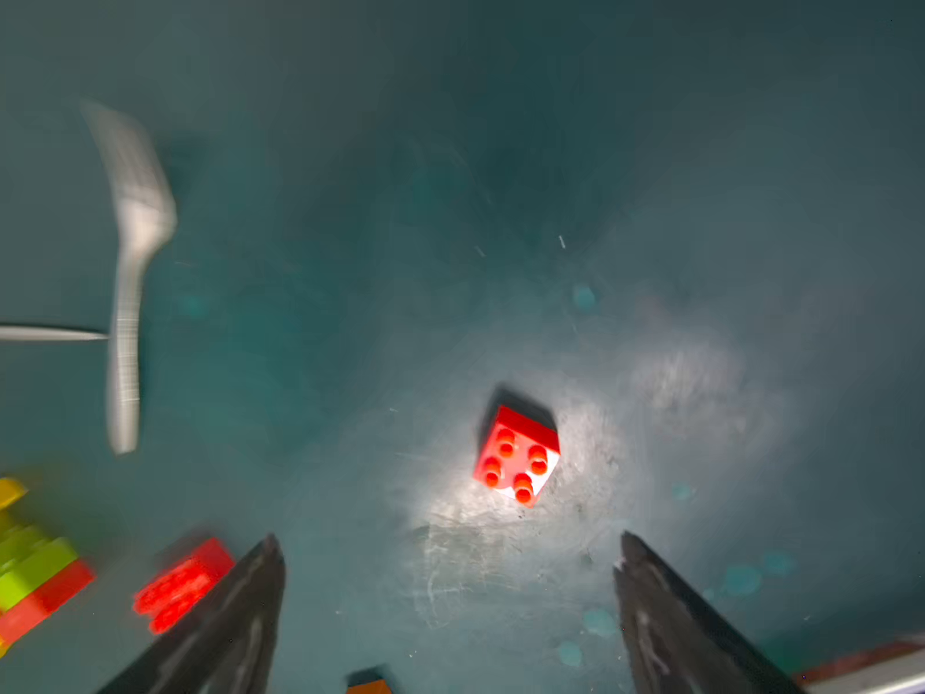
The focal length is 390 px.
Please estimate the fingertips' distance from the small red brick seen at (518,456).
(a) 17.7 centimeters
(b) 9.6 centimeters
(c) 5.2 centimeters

b

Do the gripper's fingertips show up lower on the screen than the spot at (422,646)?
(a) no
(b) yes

a

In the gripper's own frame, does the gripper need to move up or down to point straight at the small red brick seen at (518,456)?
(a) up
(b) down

b

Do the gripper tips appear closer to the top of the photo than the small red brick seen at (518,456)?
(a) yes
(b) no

b

